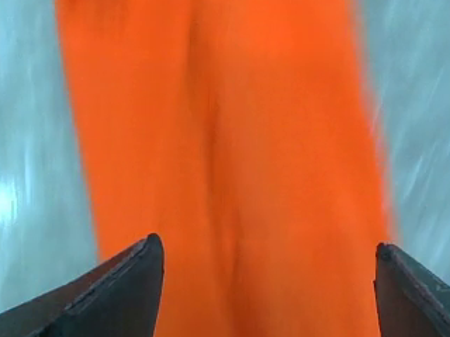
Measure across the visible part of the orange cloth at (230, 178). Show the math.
Real size ≈ 18.8 cm
Edges: (91, 201), (375, 155)
Apparent size = √((375 − 91)² + (201 − 155)²) = 288 px
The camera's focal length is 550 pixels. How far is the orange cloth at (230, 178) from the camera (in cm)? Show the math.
Depth = focal length × real size ÷ apparent size = 550 × 18.8 ÷ 288 = 35.9 cm
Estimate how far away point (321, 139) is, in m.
0.360
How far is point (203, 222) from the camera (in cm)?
31.8
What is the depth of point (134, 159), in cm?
31.2
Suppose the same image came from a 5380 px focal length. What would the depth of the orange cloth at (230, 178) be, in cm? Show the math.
Depth = focal length × real size ÷ apparent size = 5380 × 18.8 ÷ 288 = 351.2 cm
